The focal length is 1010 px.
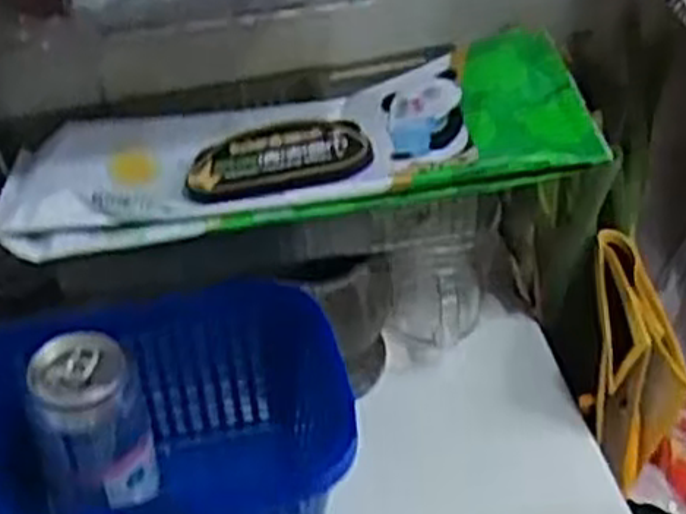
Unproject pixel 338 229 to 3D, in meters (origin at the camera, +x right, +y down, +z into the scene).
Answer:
(-0.003, -0.016, 0.598)

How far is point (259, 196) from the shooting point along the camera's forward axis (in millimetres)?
574

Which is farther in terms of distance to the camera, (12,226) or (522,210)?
(522,210)

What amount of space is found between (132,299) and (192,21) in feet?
0.59

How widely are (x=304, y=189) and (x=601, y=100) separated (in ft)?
0.76

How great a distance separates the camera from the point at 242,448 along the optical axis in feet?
2.16

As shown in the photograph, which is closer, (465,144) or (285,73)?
(465,144)

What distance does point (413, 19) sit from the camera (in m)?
0.98

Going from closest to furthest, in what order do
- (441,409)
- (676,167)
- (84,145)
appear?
(84,145), (441,409), (676,167)

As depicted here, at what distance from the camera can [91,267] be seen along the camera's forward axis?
580mm

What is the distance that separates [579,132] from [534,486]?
0.25 m

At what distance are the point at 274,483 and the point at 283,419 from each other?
5.3 cm

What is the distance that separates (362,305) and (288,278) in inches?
2.01

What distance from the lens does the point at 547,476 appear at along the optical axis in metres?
0.68

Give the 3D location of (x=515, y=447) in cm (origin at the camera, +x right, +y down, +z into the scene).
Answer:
(11.8, 13.0, 68.7)

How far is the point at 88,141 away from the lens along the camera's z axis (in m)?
0.62

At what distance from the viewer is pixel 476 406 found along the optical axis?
2.309 ft

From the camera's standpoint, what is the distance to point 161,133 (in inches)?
24.70

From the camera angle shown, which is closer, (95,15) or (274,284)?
(95,15)

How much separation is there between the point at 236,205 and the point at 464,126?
13.7 centimetres

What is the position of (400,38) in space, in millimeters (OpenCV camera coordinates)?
(56, -216, 1014)

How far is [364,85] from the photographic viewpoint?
0.65 m

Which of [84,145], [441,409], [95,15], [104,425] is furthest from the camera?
[441,409]
